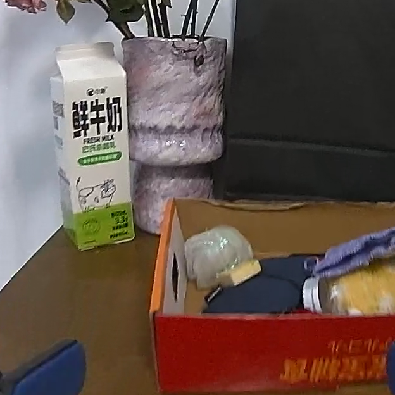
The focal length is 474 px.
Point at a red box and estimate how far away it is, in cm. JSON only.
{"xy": [347, 349], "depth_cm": 31.2}
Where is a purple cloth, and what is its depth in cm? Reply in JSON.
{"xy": [391, 241], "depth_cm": 34.9}
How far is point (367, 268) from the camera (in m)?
0.382
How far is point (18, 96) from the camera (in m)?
0.636
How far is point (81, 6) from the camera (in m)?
0.583
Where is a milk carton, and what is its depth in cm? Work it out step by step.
Position in the image: (93, 146)
Edges: (56, 148), (128, 144)
Apparent span = sqrt((128 - 56)^2 + (148 - 144)^2) = 72 px
Actual span: about 8.0 cm
Depth = focal length * actual span / apparent span = 474 * 8.0 / 72 = 52.7 cm
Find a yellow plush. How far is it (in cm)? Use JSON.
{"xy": [372, 289], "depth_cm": 36.8}
